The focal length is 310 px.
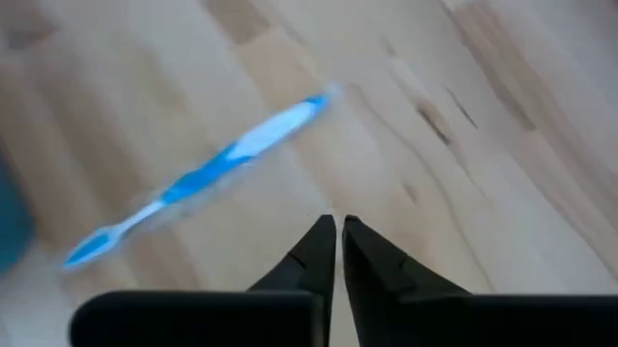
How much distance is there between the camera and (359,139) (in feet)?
0.646

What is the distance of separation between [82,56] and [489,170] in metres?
0.279

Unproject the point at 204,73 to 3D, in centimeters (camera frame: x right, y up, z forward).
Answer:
(-7.0, 6.7, 20.7)

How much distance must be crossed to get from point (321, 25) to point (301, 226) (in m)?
0.132

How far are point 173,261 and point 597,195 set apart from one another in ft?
0.855

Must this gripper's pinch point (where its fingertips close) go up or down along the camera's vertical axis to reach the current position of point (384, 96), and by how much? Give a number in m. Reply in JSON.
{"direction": "up", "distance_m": 0.068}

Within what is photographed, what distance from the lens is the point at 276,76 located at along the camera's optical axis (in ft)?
0.670

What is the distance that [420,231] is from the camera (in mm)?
189

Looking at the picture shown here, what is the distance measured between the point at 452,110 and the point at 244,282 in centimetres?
16.8

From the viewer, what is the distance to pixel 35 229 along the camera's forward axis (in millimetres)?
204

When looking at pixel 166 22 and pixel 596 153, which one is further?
pixel 166 22

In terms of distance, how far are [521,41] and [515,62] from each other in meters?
0.014

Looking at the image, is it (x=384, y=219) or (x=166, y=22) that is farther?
(x=166, y=22)

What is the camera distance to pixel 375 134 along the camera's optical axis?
0.197 metres

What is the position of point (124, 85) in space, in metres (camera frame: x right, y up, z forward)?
(-0.125, 0.060, 0.210)

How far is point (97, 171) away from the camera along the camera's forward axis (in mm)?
206

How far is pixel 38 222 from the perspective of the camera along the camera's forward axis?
0.671 ft

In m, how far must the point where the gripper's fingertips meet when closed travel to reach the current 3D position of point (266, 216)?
0.094

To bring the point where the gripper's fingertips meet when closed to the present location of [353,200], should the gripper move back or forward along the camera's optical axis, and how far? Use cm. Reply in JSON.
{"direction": "forward", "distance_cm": 8.4}

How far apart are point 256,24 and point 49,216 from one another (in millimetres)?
186

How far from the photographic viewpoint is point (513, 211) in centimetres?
18.7

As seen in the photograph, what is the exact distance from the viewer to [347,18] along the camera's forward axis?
0.205m

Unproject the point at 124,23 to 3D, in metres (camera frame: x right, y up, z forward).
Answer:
(-0.128, 0.104, 0.215)

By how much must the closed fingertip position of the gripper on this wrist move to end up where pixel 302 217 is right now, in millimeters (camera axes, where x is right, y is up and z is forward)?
(-15, -8, 85)
